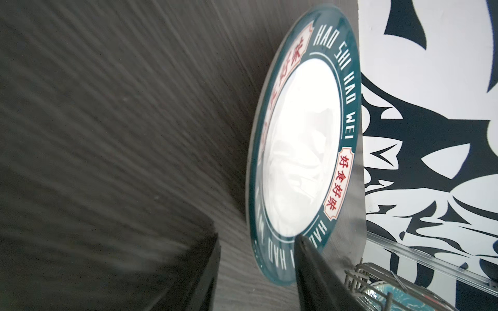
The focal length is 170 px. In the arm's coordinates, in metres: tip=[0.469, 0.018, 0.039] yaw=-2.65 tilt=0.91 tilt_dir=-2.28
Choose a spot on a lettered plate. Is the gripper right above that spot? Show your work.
Lettered plate: at (296, 134)
Spot straight below the gripper: (254, 248)
Error right in the picture ≈ 0.063 m
Error up in the picture ≈ 0.052 m
Picture right, in the arm's axes = (cos(yaw), sin(yaw)) = (cos(-2.65), sin(-2.65)) = (-0.882, -0.472)
Picture up, in the arm's axes = (-sin(yaw), cos(yaw)) = (0.472, -0.882)
Move = error right * picture right + error up * picture up = 0.063 * (-0.882, -0.472) + 0.052 * (0.472, -0.882) = (-0.031, -0.076) m
New position = tip + move = (0.469, 0.018) + (-0.031, -0.076) = (0.438, -0.058) m
Length of the move = sqrt((-0.031)^2 + (-0.076)^2) = 0.082 m
Lined up (within 0.02 m)? 0.082 >= 0.02, so no
